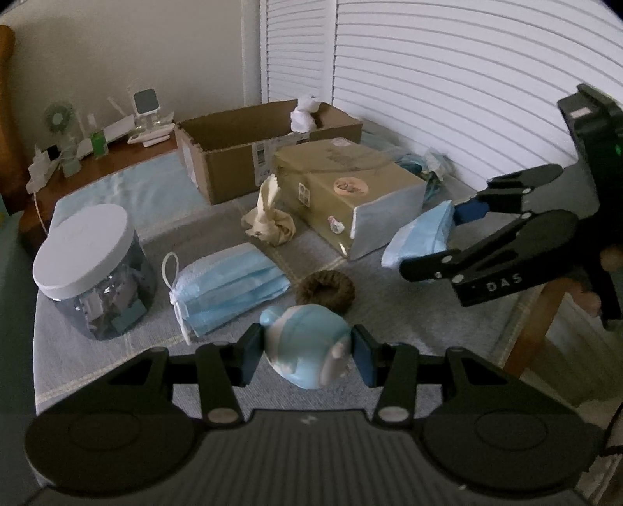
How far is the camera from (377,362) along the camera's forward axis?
99mm

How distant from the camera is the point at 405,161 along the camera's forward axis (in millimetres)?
361

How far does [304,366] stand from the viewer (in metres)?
0.12

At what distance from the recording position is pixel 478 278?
13.8 cm

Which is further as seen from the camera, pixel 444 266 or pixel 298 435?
pixel 444 266

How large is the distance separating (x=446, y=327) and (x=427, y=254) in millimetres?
64

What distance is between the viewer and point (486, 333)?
0.648 ft

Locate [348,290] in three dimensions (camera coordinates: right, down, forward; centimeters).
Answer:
(3.0, 2.2, 21.6)

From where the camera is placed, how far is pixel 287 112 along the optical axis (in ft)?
1.40

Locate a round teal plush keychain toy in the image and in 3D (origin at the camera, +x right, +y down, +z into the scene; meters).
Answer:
[306, 344], at (-0.001, 0.037, 0.125)

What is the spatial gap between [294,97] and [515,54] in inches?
26.10

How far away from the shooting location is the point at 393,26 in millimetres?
357

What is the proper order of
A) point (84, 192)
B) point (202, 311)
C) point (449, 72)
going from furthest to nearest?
point (84, 192), point (449, 72), point (202, 311)

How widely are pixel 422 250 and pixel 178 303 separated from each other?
180 millimetres

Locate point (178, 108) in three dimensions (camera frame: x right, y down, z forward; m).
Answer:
(-0.444, -0.524, 0.826)

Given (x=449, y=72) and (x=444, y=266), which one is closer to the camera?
(x=444, y=266)

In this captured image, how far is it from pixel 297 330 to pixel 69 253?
18.1 centimetres

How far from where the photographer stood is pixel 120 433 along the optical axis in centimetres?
4.6
